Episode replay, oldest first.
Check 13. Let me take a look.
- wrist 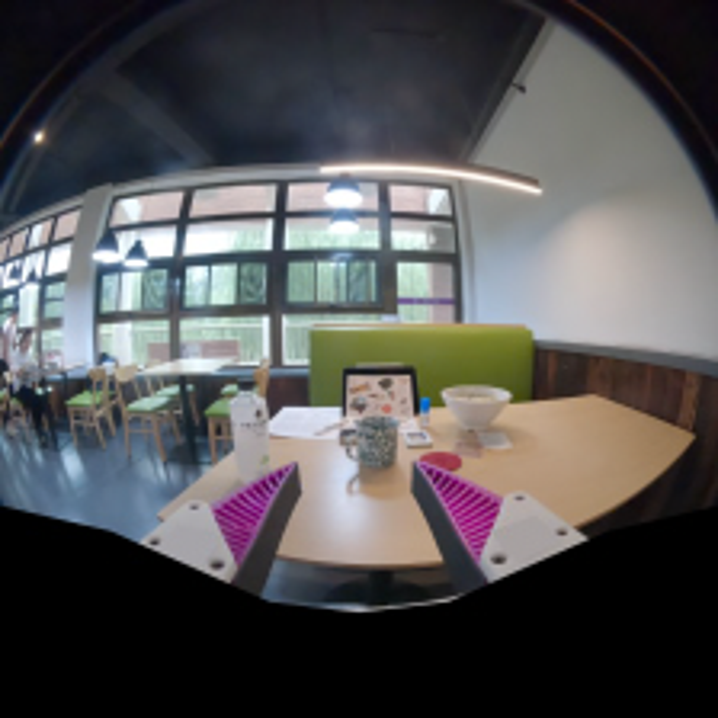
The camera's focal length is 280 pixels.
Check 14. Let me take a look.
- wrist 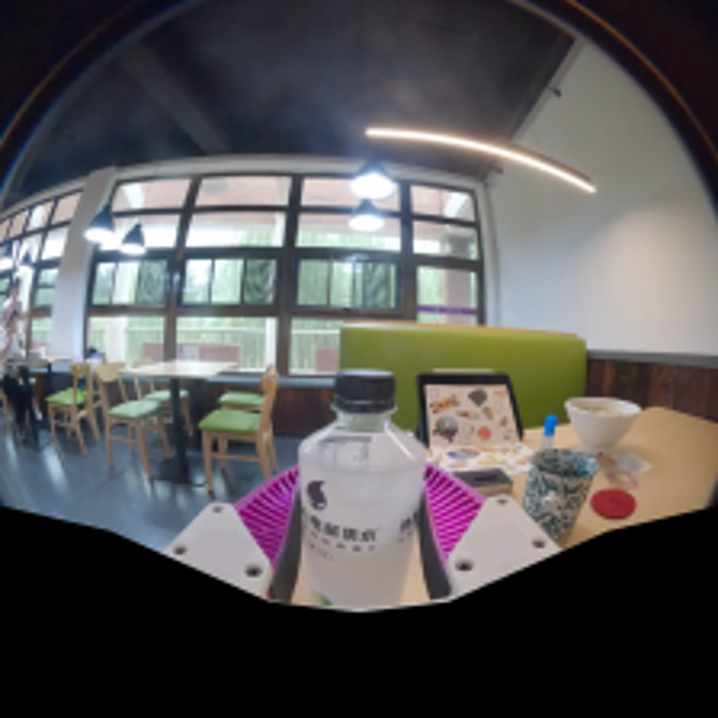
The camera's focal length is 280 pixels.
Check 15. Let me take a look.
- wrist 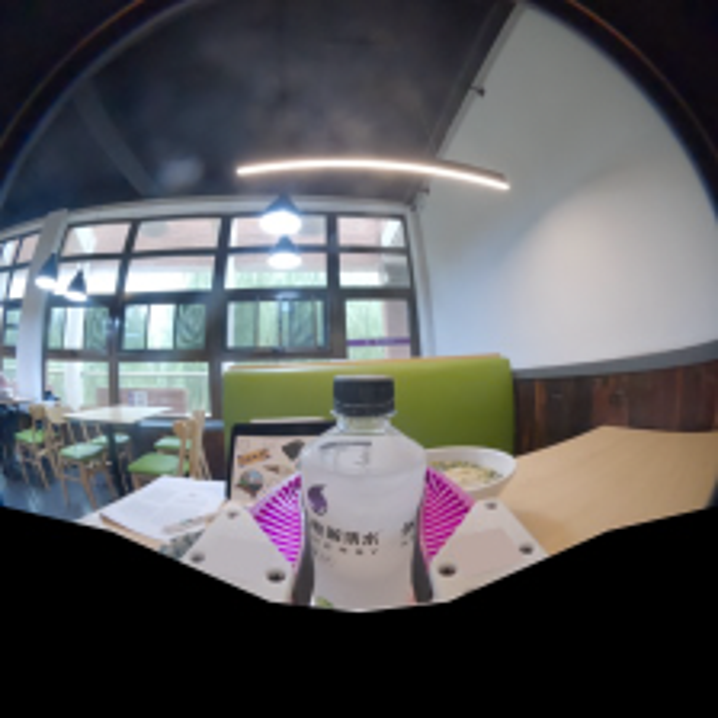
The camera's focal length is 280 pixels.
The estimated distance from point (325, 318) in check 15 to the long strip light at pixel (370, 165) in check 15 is 7.2ft.
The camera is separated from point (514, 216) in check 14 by 7.6ft.
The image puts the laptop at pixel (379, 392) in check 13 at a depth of 3.0ft.
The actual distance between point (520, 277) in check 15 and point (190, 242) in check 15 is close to 11.1ft.
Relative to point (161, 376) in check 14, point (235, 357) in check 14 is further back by 4.5ft.
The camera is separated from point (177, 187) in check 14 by 7.8ft.
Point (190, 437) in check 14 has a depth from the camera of 7.5ft.
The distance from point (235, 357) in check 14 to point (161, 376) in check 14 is 4.5ft.
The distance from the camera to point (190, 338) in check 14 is 9.0ft.
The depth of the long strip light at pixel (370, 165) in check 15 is 3.3ft.
